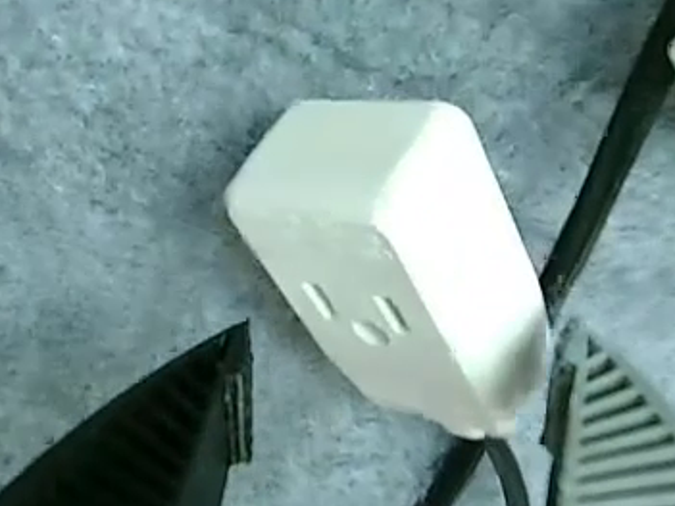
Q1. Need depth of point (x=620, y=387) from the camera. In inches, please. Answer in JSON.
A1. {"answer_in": 4.4}

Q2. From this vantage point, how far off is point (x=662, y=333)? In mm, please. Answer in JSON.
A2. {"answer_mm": 148}

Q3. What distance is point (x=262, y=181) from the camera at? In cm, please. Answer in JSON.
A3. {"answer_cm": 11.2}

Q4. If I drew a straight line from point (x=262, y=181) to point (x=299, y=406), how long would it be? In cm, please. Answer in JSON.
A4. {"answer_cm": 5.8}

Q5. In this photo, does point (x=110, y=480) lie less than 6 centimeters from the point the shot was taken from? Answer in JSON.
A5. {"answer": false}

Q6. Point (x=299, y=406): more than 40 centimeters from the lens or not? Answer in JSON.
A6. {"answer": false}

